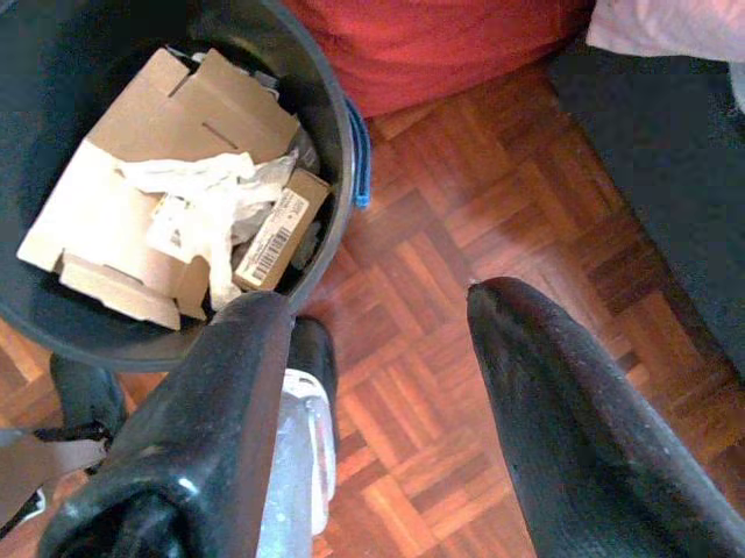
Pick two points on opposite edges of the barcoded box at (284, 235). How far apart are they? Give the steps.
Actual size ~ 3.8 cm
Endpoints: (264, 223), (299, 244)
Size in the image = sqrt((299 - 264)**2 + (244 - 223)**2) = 41 px
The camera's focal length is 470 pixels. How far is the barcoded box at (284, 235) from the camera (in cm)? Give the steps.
Depth = focal length * actual size / size in the image = 470 * 3.8 / 41 = 43.6 cm
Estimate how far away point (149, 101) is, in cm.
40.5
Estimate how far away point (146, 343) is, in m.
0.370
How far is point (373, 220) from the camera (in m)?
0.621
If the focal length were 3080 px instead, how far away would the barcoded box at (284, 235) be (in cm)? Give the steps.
Depth = focal length * actual size / size in the image = 3080 * 3.8 / 41 = 285.5 cm
